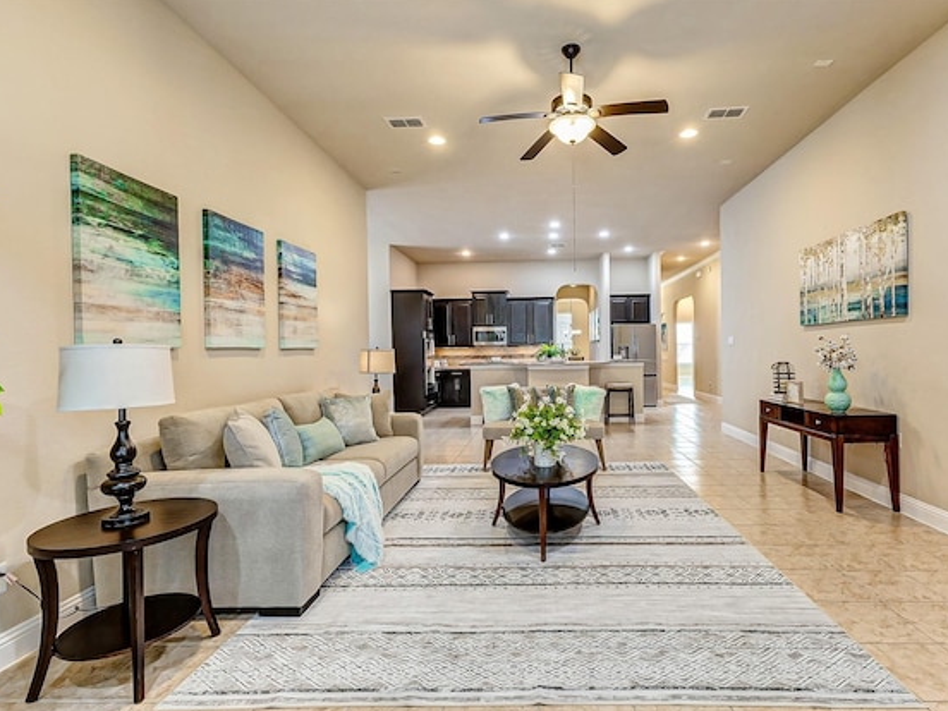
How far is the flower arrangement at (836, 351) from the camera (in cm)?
355.1
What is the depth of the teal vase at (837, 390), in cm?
341.6
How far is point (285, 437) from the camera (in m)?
2.889
